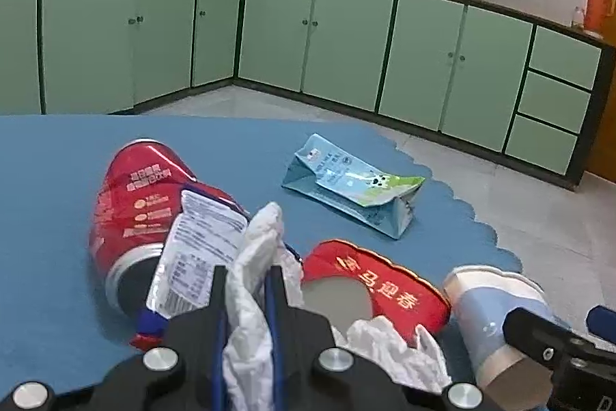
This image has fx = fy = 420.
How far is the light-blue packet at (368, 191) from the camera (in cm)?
35.6
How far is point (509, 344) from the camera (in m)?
0.156
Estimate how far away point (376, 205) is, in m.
0.323
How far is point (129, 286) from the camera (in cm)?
19.9
